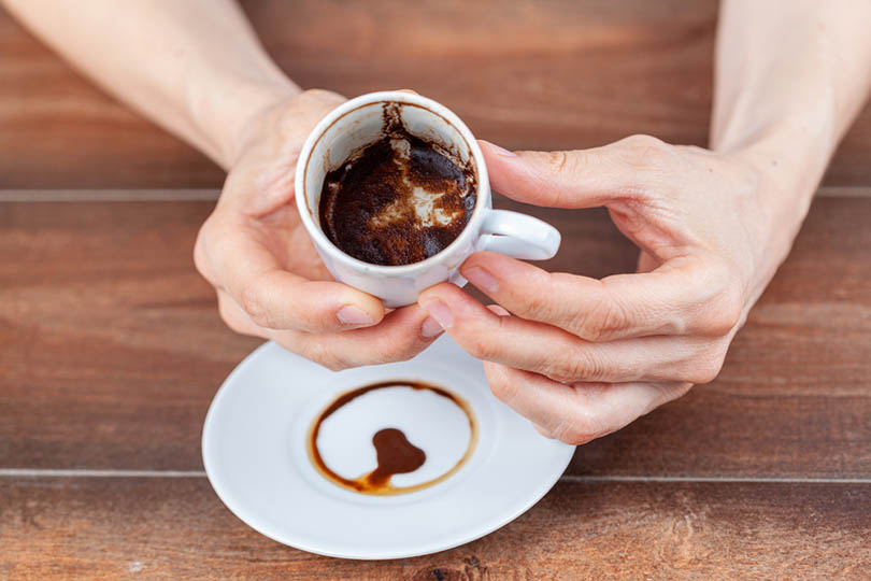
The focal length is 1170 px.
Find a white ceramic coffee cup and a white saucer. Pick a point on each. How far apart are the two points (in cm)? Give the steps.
White ceramic coffee cup: pixel (433, 130), depth ≈ 34.6 cm
White saucer: pixel (354, 518), depth ≈ 35.6 cm
Offset in the image plane ≈ 11.9 cm
Depth offset = 35.6 − 34.6 = 1.0 cm
Straight-line distance = √(offset in the image plane² + depth offset²) = √(11.9² + 1.0²) = 11.9 cm
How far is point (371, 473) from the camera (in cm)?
37.4
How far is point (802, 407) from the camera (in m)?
0.40
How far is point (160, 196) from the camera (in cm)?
49.0
